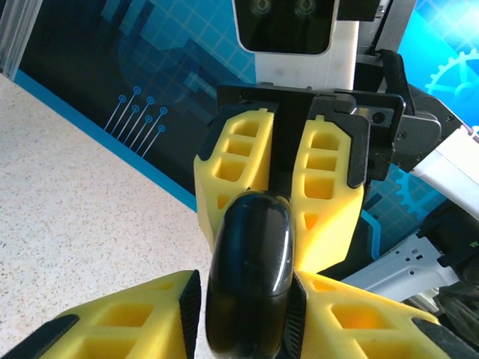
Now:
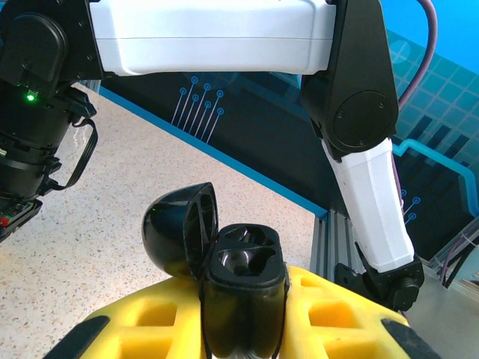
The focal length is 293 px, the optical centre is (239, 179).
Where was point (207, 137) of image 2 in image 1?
[144, 151]
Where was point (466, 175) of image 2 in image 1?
[375, 226]
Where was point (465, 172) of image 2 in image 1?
[374, 223]
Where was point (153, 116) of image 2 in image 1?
[84, 118]
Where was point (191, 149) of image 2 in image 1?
[124, 166]
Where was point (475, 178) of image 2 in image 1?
[381, 229]
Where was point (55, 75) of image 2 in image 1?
moved
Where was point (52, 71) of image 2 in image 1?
moved
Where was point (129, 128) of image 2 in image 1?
[53, 137]
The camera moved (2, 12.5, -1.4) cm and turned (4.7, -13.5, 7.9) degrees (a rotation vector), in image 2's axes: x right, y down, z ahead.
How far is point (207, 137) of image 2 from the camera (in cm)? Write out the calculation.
Same point in image 1: (144, 151)
Lens distortion: small
Without the rotation = (144, 151) rotated by (-4.7, 13.5, -7.9) degrees = (215, 184)
Disparity in y = 184 - 137 = 47 px
Pixels from centre = 184 - 179 = 5 px
Depth = (focal length · move down - pixels from centre · move ahead) / disparity = (293 · 12.5 - 5 · (-1.4)) / 47 = (3662.5 - (-7)) / 47 = 3669.5 / 47 = 78.1 cm
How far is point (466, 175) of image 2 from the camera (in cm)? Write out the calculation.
Same point in image 1: (375, 226)
Lens distortion: small
Without the rotation = (375, 226) rotated by (-4.7, 13.5, -7.9) degrees = (483, 233)
Disparity in y = 233 - 175 = 58 px
Pixels from centre = 233 - 179 = 54 px
Depth = (focal length · move down - pixels from centre · move ahead) / disparity = (293 · 12.5 - 54 · (-1.4)) / 58 = (3662.5 - (-75.6)) / 58 = 3738.1 / 58 = 64.5 cm
